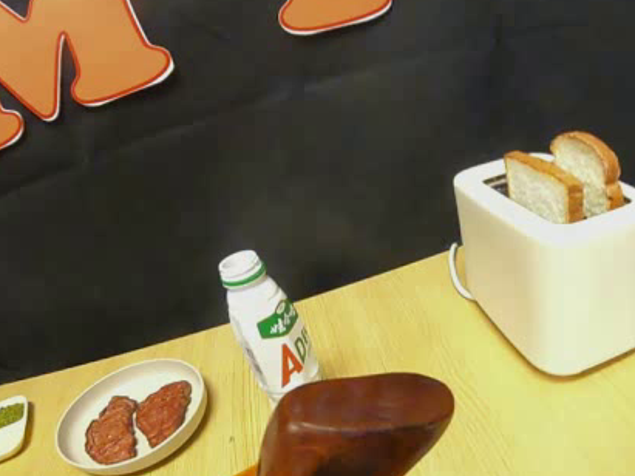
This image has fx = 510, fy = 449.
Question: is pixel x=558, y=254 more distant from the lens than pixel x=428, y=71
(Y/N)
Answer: N

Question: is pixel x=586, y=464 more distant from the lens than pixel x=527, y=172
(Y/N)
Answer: N

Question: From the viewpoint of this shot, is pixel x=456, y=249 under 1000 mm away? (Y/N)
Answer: Y

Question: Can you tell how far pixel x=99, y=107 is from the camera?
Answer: That's 679 mm.

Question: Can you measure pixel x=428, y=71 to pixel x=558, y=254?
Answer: Around 465 mm, point to point.

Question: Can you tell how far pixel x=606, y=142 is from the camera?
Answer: Roughly 726 mm.

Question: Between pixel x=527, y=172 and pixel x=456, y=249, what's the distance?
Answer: Looks like 335 mm.

